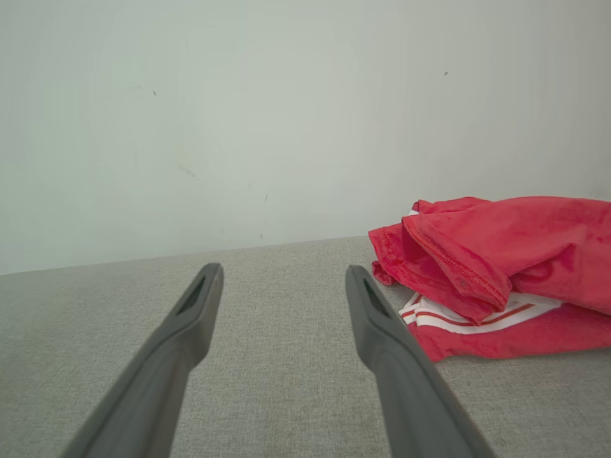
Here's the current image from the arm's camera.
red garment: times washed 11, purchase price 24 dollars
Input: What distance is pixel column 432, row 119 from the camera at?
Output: 61.7 centimeters, roughly.
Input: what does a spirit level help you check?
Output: whether a surface is level
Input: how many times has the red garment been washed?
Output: the red garment has been washed 11 times.
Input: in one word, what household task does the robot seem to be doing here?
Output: laundry
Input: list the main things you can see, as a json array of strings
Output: ["red garment", "grey surface", "white wall", "gripper fingers"]
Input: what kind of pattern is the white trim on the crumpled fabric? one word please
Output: stripes
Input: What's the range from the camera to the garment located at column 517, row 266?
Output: The garment located at column 517, row 266 sits about 21.5 centimeters away.
